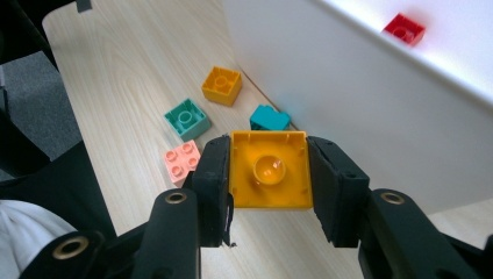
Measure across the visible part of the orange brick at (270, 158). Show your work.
True span ≈ 2.7 cm
Endpoints: (270, 131), (270, 207)
Apparent span = 207 - 131 = 76 px
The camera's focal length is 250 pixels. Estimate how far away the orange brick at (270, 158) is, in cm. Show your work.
Distance from the camera = focal length · true span / apparent span = 250 · 2.7 / 76 = 8.9 cm
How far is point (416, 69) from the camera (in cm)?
9.5
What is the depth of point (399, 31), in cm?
25.9
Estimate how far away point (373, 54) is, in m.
0.108
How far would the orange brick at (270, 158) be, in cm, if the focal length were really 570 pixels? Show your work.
Distance from the camera = focal length · true span / apparent span = 570 · 2.7 / 76 = 20.2 cm
